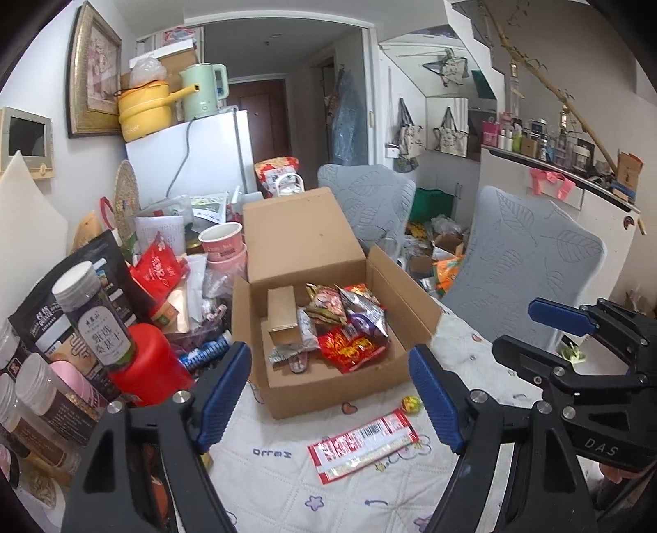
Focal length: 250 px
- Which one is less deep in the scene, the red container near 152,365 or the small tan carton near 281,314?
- the red container
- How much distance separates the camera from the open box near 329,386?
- about 0.282 m
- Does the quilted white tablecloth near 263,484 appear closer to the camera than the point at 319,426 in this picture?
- yes
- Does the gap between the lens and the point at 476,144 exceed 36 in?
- yes
